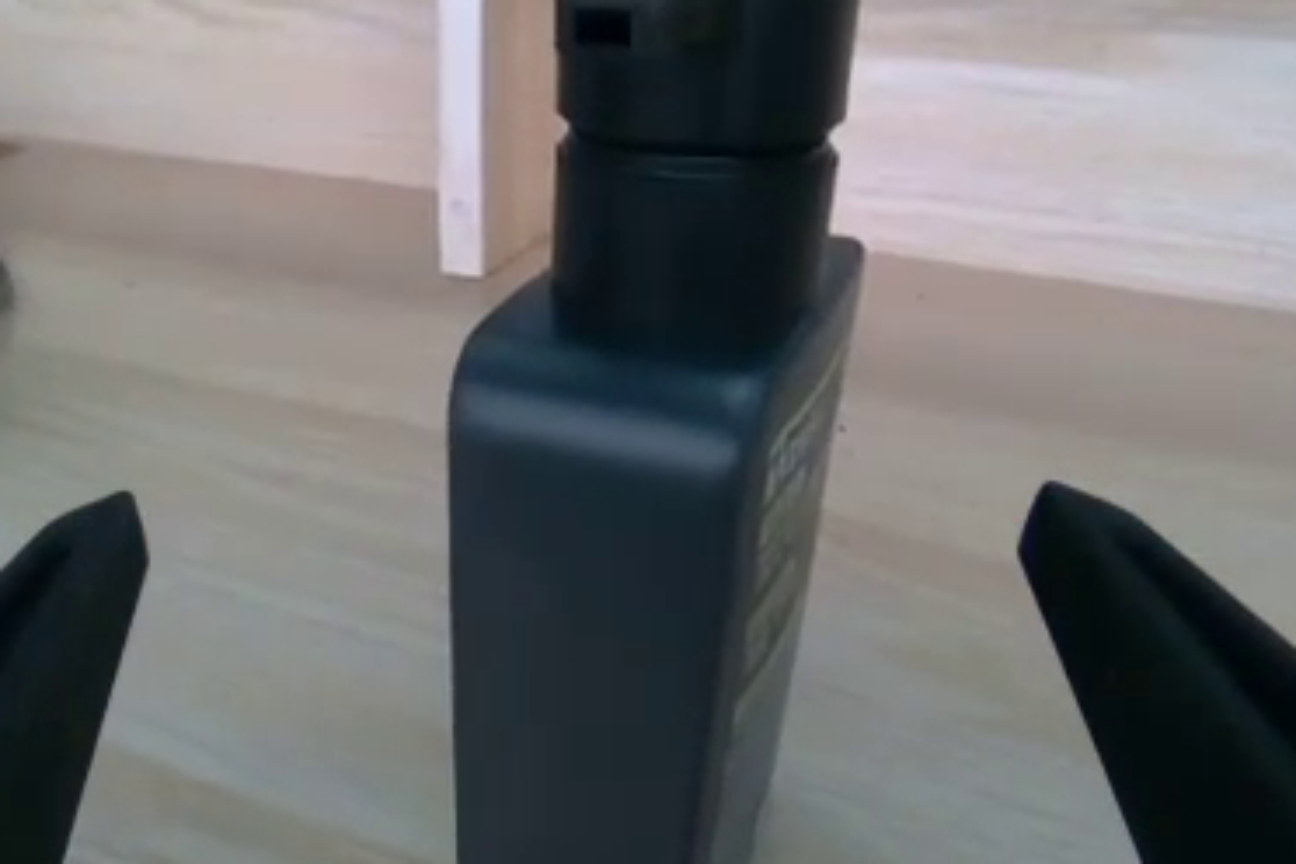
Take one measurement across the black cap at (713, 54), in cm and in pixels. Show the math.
Actual size: about 2.7 cm
Edge pixels: (559, 54), (851, 54)
Apparent size = 851 - 559 = 292 px
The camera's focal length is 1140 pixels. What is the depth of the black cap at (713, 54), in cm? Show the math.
Depth = focal length * actual size / apparent size = 1140 * 2.7 / 292 = 10.5 cm
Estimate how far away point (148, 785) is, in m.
0.20
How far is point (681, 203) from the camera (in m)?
0.11
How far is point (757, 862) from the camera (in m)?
0.19
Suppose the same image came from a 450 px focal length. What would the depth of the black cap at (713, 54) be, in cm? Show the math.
Depth = focal length * actual size / apparent size = 450 * 2.7 / 292 = 4.2 cm
